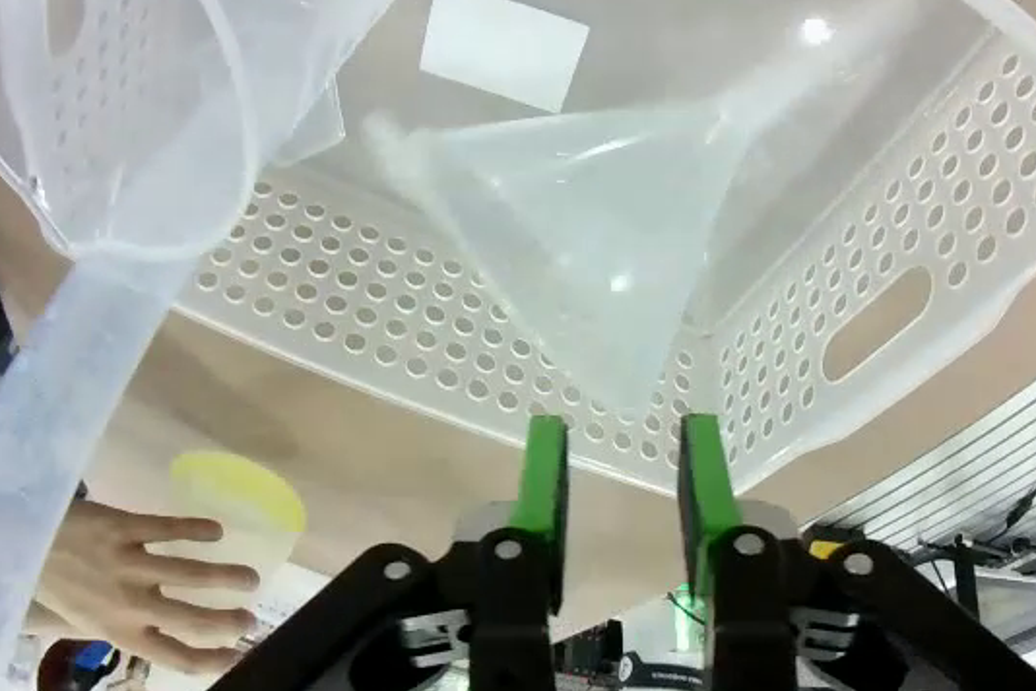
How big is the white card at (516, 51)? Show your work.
Real size ≈ 5.2 cm
Edges: (427, 22), (575, 71)
Size in the image = sqrt((575 - 427)^2 + (71 - 22)^2) = 156 px
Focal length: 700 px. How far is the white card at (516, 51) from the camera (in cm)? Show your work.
Distance = focal length * real size / size in the image = 700 * 5.2 / 156 = 23.3 cm
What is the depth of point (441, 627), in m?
0.10
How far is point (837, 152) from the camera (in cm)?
23.6
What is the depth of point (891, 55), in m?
0.21
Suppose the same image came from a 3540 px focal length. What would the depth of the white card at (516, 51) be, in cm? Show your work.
Distance = focal length * real size / size in the image = 3540 * 5.2 / 156 = 118.0 cm
